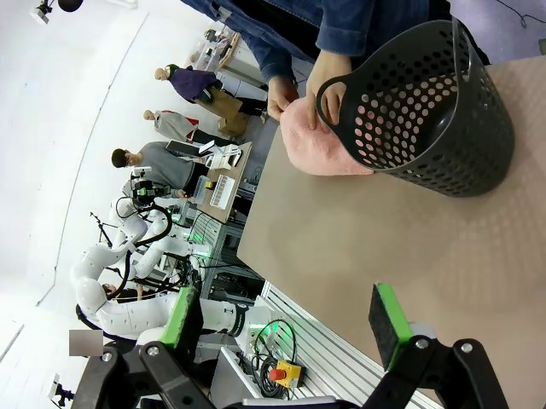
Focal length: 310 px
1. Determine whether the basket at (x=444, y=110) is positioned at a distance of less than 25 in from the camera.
yes
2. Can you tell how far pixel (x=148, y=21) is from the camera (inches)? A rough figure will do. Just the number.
138
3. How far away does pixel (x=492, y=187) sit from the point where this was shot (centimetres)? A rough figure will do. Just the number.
40
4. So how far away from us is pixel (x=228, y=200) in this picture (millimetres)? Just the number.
2118
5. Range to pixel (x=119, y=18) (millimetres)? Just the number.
3290
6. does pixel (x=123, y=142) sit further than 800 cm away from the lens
no
